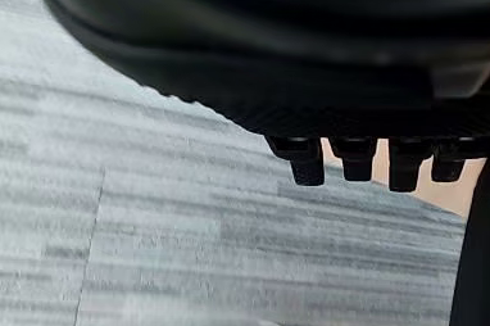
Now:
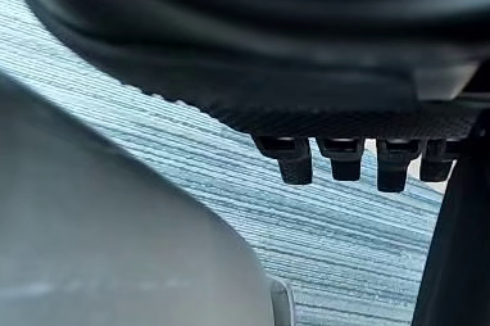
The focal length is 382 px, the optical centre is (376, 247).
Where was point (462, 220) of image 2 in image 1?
on the gripper
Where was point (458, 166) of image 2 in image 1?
on the gripper
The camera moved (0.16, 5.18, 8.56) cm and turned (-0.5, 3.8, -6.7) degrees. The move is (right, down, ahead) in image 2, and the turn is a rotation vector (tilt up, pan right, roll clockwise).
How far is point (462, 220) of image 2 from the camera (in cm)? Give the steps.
Match in image 1: it moves with the camera, so can't triangulate
Depth: about 5.6 cm
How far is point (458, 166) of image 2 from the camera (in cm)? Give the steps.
Match in image 1: it moves with the camera, so can't triangulate
Depth: about 6.2 cm
